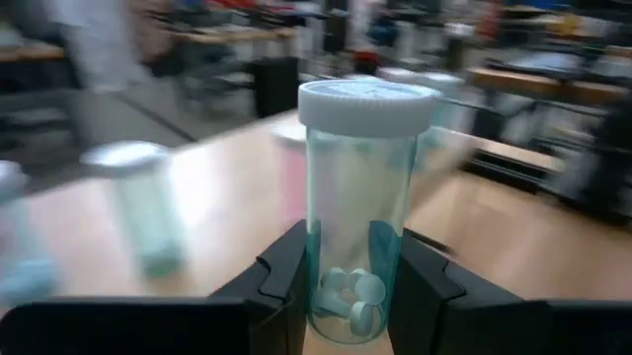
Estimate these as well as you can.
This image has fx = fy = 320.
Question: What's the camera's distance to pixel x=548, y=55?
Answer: 157.2 cm, roughly.

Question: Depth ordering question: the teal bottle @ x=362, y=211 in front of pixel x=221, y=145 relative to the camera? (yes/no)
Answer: Yes.

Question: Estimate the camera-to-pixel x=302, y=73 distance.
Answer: I'd estimate 342.3 cm.

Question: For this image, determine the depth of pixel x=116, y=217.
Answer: 45.0 cm.

